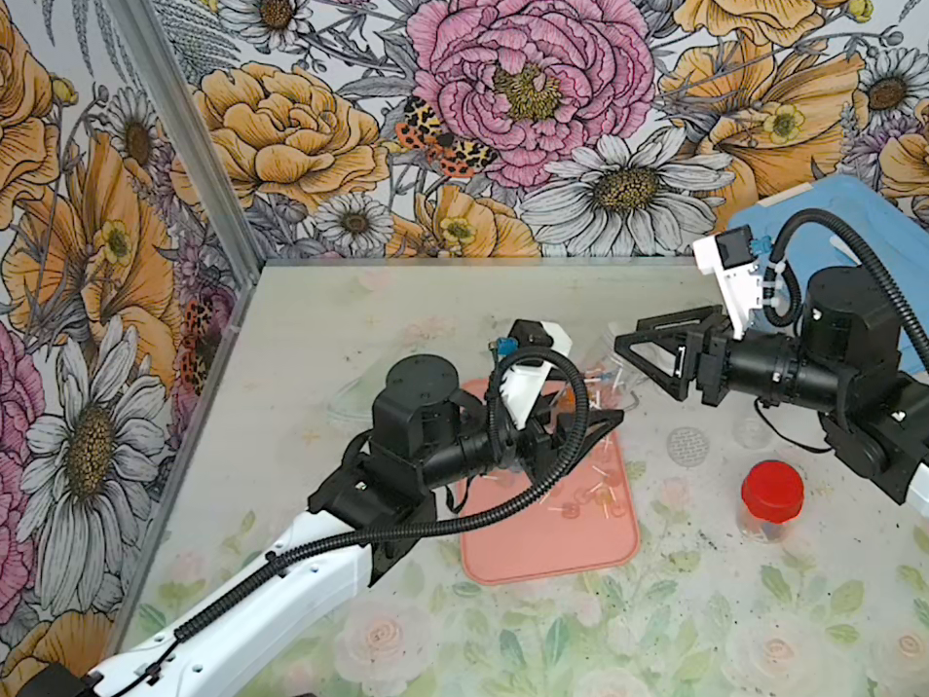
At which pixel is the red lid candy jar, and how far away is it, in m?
(772, 492), 0.874 m
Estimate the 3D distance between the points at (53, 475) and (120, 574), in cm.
18.9
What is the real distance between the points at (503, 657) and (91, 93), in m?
0.816
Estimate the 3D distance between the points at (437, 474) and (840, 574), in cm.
55.1
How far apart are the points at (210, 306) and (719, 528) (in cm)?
84.1
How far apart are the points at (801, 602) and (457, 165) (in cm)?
77.6
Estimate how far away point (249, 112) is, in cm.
106.4
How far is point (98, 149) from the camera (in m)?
0.883
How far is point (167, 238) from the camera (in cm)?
103.6
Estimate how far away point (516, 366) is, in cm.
61.0
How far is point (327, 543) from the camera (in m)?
0.516
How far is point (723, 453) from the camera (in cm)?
101.5
